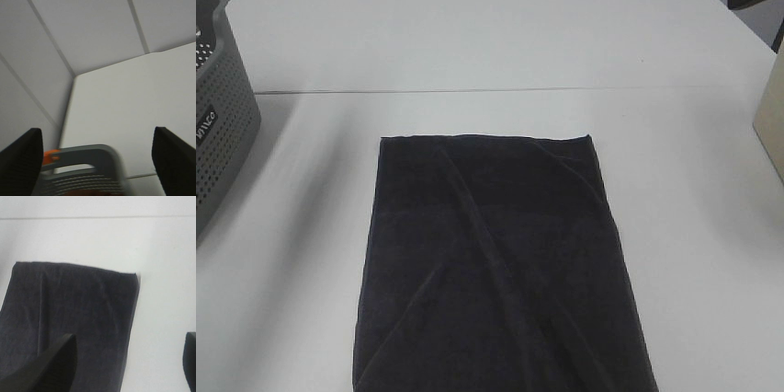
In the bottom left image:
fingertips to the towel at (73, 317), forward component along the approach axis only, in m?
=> 0.303
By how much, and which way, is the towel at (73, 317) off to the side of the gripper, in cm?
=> left by 10.9
